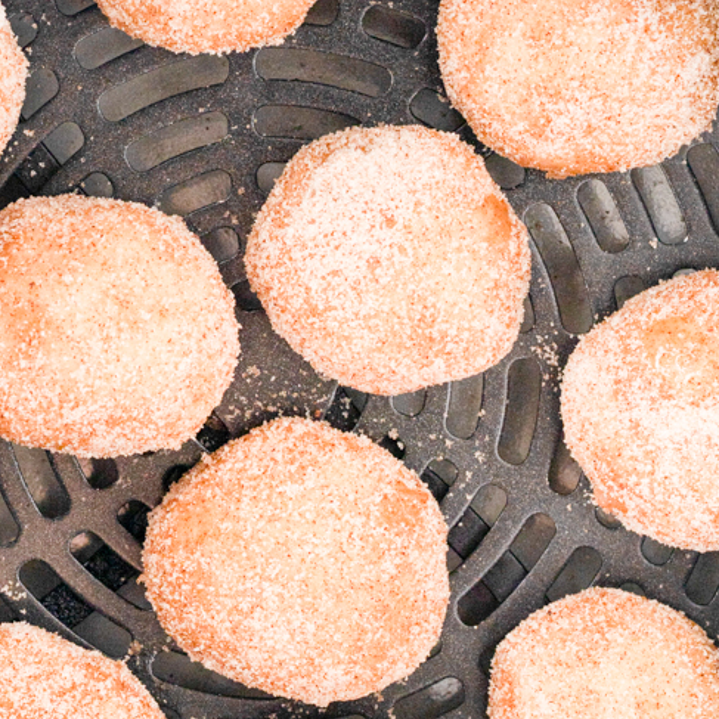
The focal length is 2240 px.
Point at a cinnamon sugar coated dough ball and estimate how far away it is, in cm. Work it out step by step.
Pixel: (300, 564)
Endpoints: (146, 526), (448, 598)
Span in the image = sqrt((448 - 146)^2 + (598 - 526)^2) = 310 px
Physical span ≈ 4.9 cm
Distance from the camera = focal length * physical span / span in the image = 2240 * 4.9 / 310 = 35.4 cm
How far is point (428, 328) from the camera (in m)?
0.351
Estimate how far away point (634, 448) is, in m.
0.356
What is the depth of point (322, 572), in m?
0.351
